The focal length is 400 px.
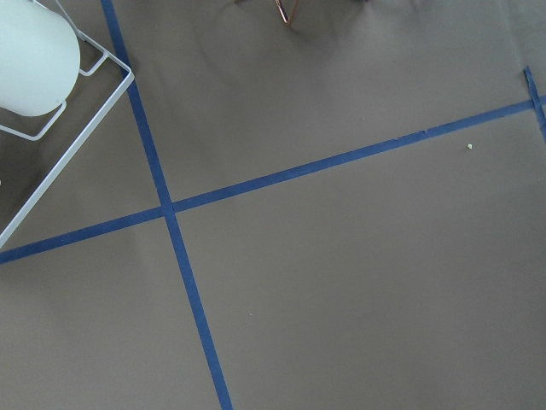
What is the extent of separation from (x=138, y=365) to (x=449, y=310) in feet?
0.99

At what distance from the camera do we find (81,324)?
0.35m

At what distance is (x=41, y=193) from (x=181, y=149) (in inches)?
5.05

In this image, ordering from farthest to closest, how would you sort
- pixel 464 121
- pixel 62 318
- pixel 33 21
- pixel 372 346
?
pixel 464 121 > pixel 372 346 > pixel 62 318 > pixel 33 21

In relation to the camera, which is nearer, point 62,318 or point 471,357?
point 62,318

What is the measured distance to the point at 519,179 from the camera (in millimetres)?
417

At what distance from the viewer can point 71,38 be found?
267 mm

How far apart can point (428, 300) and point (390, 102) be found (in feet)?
0.66

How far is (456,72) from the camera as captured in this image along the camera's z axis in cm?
41.6

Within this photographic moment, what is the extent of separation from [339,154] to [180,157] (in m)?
0.15

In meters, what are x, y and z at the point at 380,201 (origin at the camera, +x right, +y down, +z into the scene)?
(0.107, -0.006, 0.396)

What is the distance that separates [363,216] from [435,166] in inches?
3.65

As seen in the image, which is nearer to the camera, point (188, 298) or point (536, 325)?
point (188, 298)

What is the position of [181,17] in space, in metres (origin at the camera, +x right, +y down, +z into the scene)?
(-0.088, -0.182, 0.381)

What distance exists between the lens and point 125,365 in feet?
1.17

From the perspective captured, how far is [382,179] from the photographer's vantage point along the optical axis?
0.40 meters

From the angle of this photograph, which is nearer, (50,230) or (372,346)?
(50,230)

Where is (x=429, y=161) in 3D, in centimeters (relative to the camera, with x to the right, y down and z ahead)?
(15.9, -4.7, 40.6)

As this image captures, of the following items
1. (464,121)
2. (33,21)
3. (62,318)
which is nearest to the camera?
(33,21)

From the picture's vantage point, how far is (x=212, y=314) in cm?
36.8

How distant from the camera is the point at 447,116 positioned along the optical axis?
0.41 m

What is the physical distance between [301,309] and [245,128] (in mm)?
182

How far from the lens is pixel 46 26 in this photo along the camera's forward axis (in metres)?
0.25
